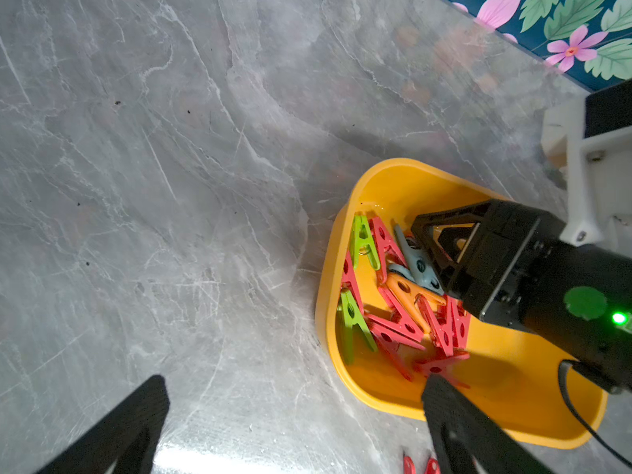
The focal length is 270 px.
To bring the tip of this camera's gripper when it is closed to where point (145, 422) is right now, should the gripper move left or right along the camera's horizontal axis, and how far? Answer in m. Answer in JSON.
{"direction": "left", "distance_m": 0.043}

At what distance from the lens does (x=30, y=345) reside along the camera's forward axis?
0.17 m

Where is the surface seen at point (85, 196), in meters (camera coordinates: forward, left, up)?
(0.193, 0.177, 0.030)

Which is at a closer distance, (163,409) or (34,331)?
(163,409)

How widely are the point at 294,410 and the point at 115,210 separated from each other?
0.673 ft

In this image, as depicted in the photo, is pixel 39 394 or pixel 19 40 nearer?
pixel 39 394

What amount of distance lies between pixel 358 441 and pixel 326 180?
21.6 cm

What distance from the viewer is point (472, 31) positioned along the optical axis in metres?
0.35

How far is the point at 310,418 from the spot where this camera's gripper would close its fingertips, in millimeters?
150

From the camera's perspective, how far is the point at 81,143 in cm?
19.8

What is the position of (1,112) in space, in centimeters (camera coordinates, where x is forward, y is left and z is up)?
(18.6, 23.7, 8.8)

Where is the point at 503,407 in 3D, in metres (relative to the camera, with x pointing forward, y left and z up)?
(0.231, -0.156, -0.133)

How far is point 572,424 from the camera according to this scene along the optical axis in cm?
20.8

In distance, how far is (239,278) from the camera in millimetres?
217

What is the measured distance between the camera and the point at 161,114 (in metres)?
0.22

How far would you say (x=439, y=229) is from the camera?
0.24 m

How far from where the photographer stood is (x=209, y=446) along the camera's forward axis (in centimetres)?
19.2

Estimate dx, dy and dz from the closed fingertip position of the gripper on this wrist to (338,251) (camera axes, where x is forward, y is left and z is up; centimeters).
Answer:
(8.2, -2.0, 4.2)

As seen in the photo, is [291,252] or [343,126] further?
[343,126]

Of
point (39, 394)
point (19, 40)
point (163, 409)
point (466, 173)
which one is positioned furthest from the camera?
point (466, 173)

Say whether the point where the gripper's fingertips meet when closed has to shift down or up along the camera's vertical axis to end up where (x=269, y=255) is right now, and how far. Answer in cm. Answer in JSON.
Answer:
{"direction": "up", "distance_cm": 3.6}

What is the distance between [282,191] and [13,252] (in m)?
0.20

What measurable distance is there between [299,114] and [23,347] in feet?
0.90

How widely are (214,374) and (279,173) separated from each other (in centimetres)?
16.6

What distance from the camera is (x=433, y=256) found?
0.709 feet

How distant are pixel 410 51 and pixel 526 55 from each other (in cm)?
18.4

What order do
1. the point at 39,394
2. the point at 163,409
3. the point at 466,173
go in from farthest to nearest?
the point at 466,173, the point at 39,394, the point at 163,409
